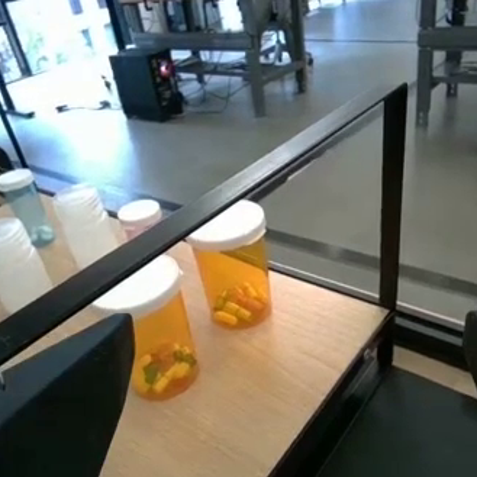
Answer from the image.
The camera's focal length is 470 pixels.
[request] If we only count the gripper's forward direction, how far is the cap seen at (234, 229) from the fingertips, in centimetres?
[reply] 15.1
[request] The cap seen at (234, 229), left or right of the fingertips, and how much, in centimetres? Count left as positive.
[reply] 2.8
